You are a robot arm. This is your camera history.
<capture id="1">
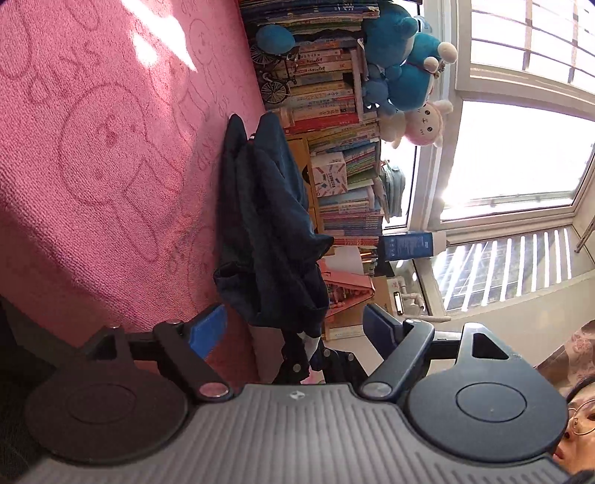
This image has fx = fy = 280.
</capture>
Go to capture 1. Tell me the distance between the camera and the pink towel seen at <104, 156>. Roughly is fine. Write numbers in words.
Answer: Four inches.
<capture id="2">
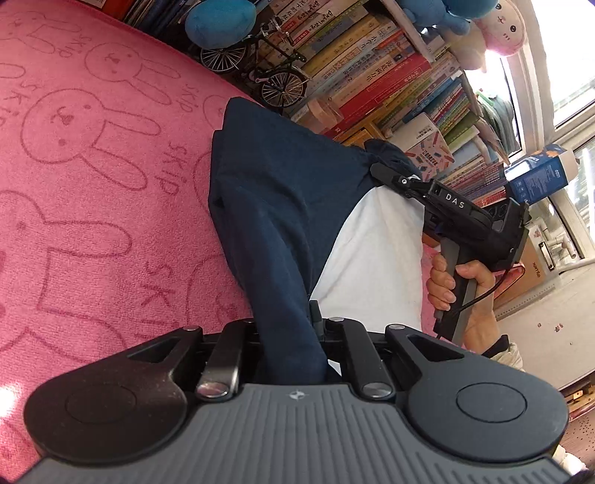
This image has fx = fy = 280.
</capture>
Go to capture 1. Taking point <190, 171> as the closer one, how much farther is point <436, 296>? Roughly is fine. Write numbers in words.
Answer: Thirty-three inches.
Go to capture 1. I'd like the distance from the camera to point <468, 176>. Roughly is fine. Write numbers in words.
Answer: Forty inches.
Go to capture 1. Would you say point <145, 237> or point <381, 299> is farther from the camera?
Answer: Point <381, 299>.
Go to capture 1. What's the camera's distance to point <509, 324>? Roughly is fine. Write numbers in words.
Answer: Thirty-four inches.
